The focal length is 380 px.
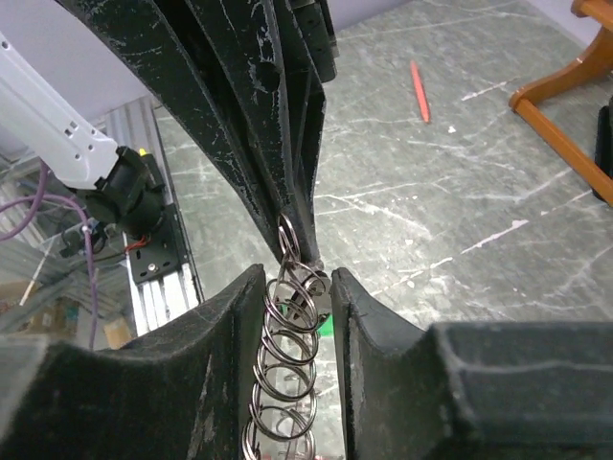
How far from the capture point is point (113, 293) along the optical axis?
4.093ft

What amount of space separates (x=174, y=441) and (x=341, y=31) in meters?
0.798

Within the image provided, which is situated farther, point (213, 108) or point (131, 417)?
point (213, 108)

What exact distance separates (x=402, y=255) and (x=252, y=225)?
218mm

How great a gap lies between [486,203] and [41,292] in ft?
3.814

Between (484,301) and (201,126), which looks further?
(484,301)

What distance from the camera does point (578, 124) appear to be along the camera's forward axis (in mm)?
543

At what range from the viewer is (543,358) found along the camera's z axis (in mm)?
36

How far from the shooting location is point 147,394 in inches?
2.01

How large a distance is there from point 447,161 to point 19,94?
51.3 centimetres

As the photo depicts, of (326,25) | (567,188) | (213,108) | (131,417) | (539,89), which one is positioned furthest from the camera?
(539,89)

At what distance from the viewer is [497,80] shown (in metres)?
0.608

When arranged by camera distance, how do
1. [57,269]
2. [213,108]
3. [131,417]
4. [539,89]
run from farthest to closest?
[57,269] > [539,89] > [213,108] > [131,417]

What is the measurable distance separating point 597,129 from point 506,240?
0.754 ft

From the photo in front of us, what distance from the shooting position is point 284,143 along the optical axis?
0.130m

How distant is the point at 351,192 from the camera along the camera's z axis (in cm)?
55.2

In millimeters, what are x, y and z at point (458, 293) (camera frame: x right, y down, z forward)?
(176, 81, 457)

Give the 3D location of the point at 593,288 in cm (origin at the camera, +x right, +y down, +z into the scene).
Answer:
(32.7, 7.2, 43.5)

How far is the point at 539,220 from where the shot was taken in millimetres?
484

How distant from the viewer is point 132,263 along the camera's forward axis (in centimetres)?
54.4

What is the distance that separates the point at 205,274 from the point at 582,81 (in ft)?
2.081

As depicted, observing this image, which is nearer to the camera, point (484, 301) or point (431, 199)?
point (484, 301)

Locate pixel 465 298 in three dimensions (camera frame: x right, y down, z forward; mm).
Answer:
(183, 86, 453)
